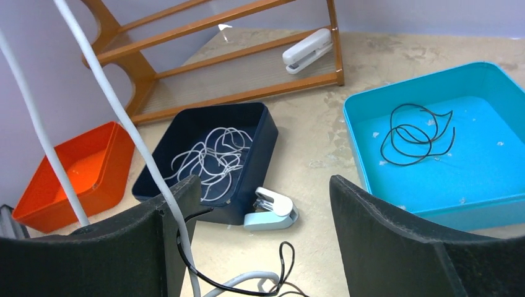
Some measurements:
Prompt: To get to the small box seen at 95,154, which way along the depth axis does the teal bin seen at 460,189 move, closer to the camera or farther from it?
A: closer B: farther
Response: B: farther

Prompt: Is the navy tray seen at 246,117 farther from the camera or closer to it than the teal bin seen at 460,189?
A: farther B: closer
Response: A: farther

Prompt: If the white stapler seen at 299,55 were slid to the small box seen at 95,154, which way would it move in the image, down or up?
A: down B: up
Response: A: down

